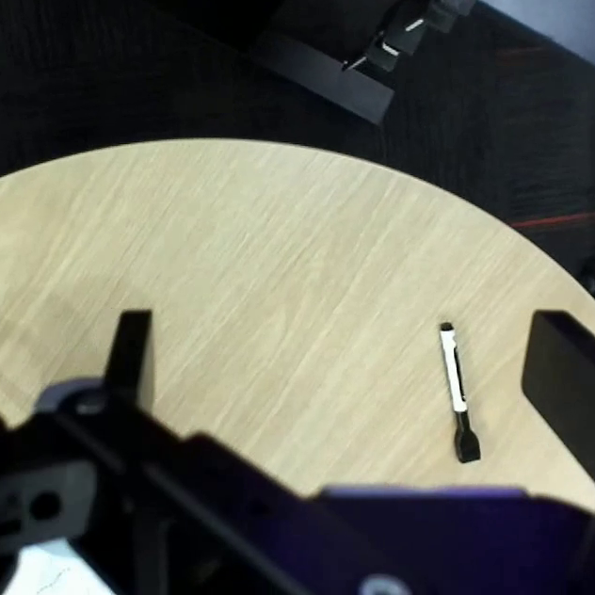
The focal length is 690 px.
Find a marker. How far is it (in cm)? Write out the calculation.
Pixel: (468, 452)
Edges: (440, 327), (470, 460)
Apparent size = sqrt((470 - 440)^2 + (460 - 327)^2) = 136 px
Actual size: about 11.6 cm
Depth = focal length * actual size / apparent size = 690 * 11.6 / 136 = 58.9 cm
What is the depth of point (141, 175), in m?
0.542
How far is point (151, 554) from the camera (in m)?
0.098
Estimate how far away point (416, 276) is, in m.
0.566
